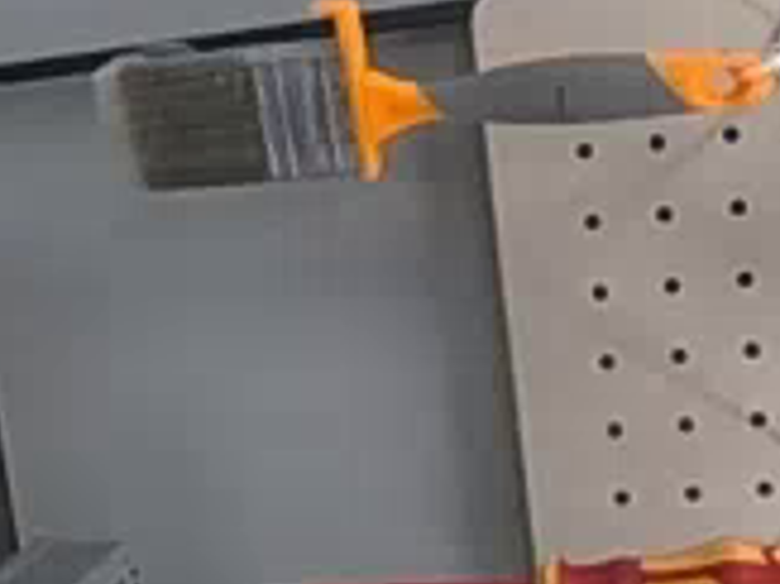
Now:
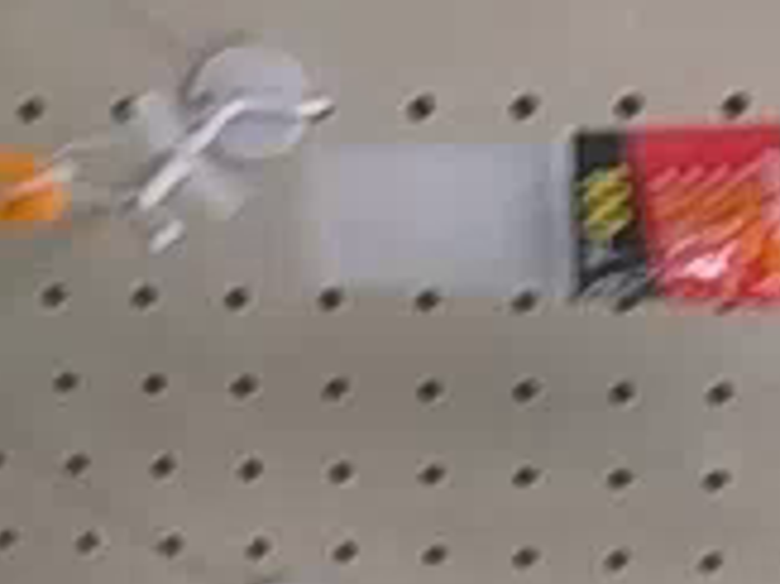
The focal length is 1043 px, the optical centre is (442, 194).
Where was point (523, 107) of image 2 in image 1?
out of view
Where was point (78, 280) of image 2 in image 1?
[684, 200]
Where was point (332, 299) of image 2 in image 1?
out of view
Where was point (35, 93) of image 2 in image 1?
hidden
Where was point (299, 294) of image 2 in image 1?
out of view
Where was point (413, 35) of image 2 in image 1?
out of view
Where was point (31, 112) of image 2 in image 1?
hidden
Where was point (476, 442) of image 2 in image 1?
out of view
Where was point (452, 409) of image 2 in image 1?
out of view
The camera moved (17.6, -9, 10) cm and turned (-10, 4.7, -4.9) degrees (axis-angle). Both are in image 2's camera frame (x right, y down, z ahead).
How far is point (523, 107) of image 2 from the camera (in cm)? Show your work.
Match in image 1: out of view, so can't triangulate
Estimated depth: about 29.1 cm
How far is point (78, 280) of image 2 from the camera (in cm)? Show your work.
Match in image 1: (684, 200)
Lens distortion: small
Corrected for the turn = (684, 200) rotated by (10, -4.7, 4.9) degrees = (604, 35)
Parallax in x = 604 - 78 = 526 px
Pixels from centre = 604 - 442 = 162 px
Depth = (focal length * move right - pixels from centre * move ahead) / parallax = (1043 * 17.6 - 162 * 10) / 526 = (18356.8 - 1620) / 526 = 16736.8 / 526 = 31.8 cm
